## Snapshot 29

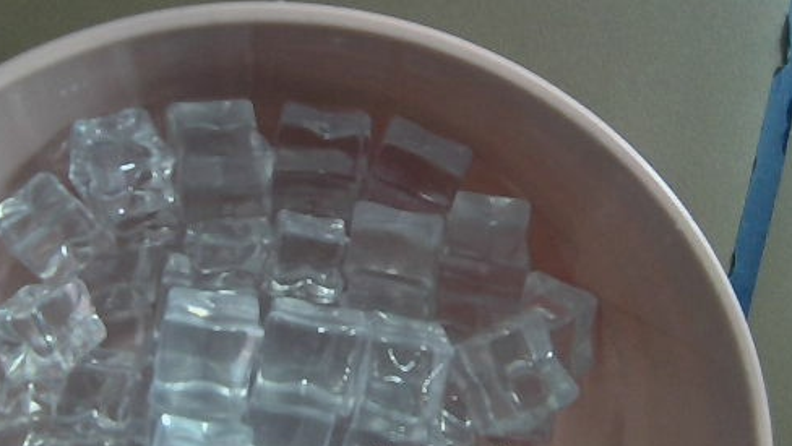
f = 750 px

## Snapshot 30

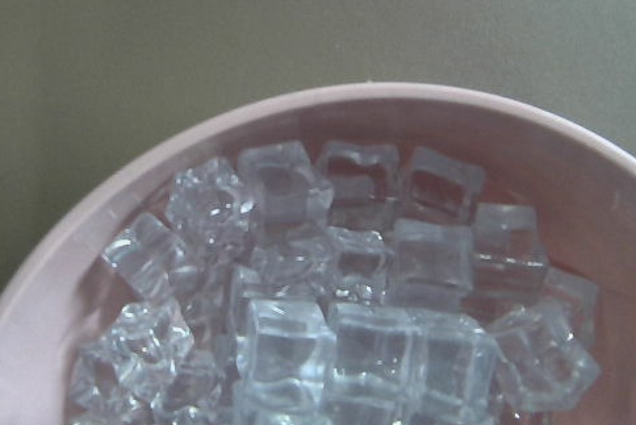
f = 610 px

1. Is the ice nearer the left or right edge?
Right.
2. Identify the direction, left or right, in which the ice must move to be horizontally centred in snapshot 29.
Right.
